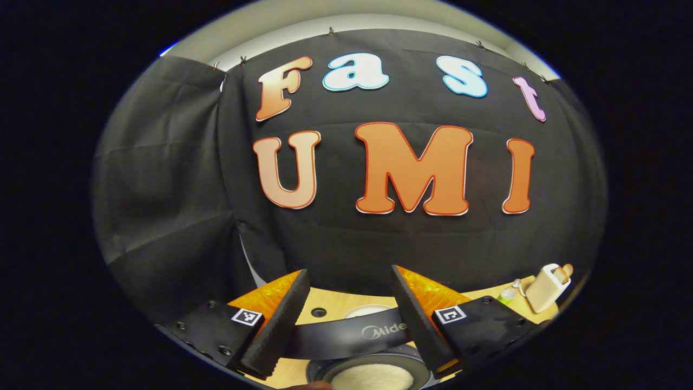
### Along the optical axis, what's the offset from point [382, 291] to point [281, 266]? No need to be exact.
261 millimeters.

### How much distance lies between point [405, 300] and point [256, 88], point to point? No need to be exact.
911 millimeters.

### how far away is point [281, 266] from point [246, 121]
No need to be exact.
865 millimeters.

### Let me know the depth of point [246, 121]. No need to be exact.
635 millimeters.

### What distance separates point [208, 118] from the camera? No need to be exact.
576 millimeters.

### Camera distance of point [224, 202]? No need to be exact.
694 millimeters.

### Say whether point [256, 88] sits closer to the lens than point [405, 300] does. Answer yes or no.
No.

### Measure how far point [208, 118] and point [224, 202] are from each other. No need to be exact.
504 millimeters.

